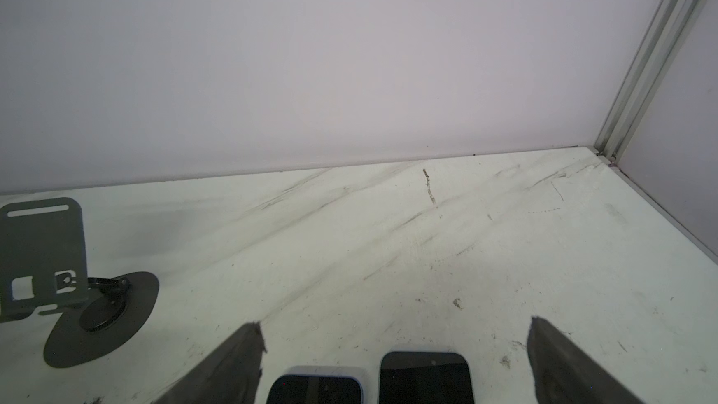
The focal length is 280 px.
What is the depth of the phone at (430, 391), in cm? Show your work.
True size ≈ 6.9 cm
Edge pixels: (379, 391), (472, 391)
Size in the image = 472 - 379 = 93 px
Distance from the camera = focal length × true size / size in the image = 280 × 6.9 / 93 = 20.8 cm
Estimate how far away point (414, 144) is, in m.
0.459
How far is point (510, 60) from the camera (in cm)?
39.6
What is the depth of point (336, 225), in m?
0.342
